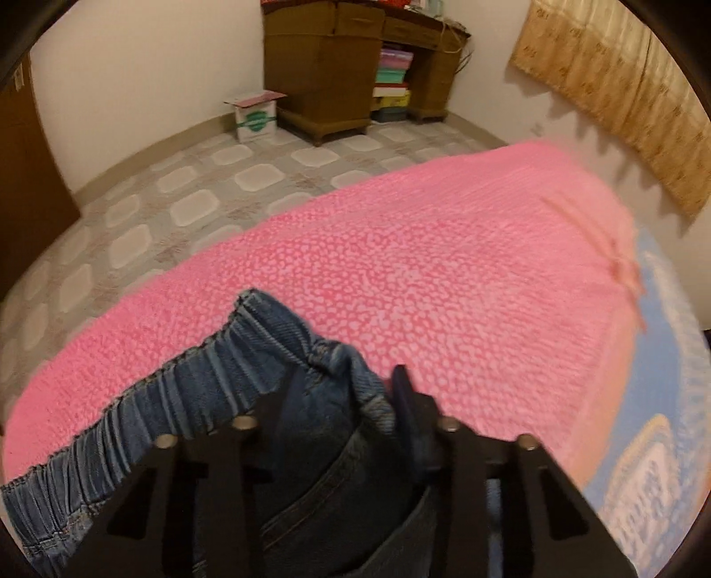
Given the point at <387, 137> and the point at <407, 396>, return the one closer to the camera.
Should be the point at <407, 396>.
Out of the point at <224, 86> and the point at <414, 448>, which one is the farther away?
The point at <224, 86> is further away.
Let me know the depth of the point at <492, 269>. Measure in centimetres.
Around 18.8 cm.
What depth does the camera see the point at <485, 330> at in centimetres?
It's about 16.0 cm away.
How far from the camera would you say the point at <425, 503> is in centimetres?
The point at <425, 503> sits about 9.8 cm away.
